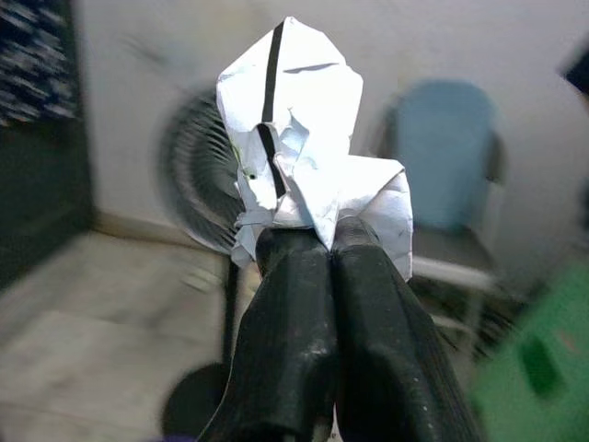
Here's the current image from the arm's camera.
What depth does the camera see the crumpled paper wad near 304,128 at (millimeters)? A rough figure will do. Somewhere near 85 mm.
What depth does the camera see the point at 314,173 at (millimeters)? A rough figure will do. Somewhere near 82 mm.
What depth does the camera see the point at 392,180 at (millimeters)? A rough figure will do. Somewhere near 100 mm.
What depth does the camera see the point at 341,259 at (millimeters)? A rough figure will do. Somewhere near 71 mm.
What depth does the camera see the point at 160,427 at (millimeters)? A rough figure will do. Somewhere near 841 mm.
